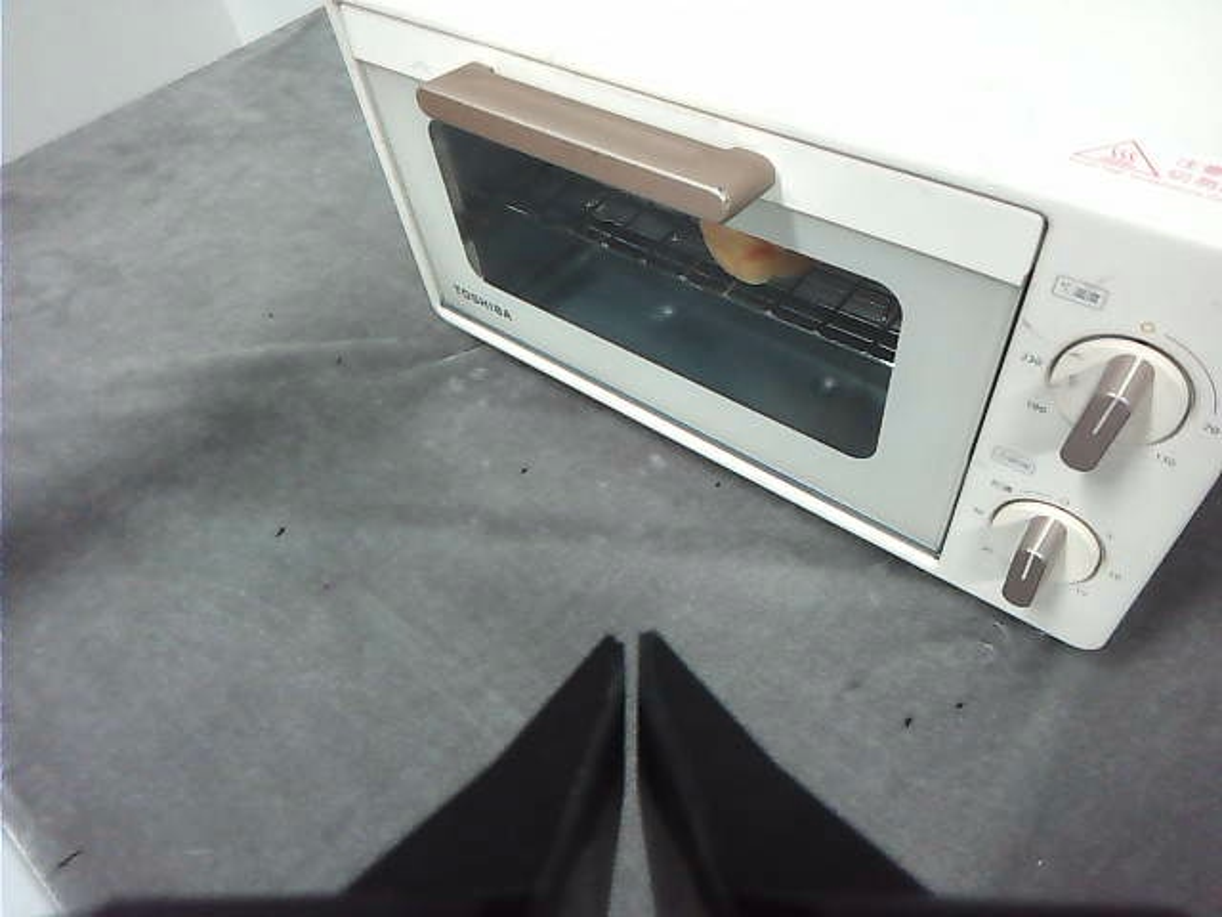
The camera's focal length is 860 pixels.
the handle located at <701, 180> real width ... 2 centimetres
closest to lens, the red warning sticker located at <1186, 172> or the oven located at <837, 323> ... The red warning sticker
distance from camera to the handle located at <701, 180> ... 25 centimetres
spatial distance the oven located at <837, 323> to the bread located at <745, 256> ... 7 centimetres
the red warning sticker located at <1186, 172> → the handle located at <701, 180> length ... 12 centimetres
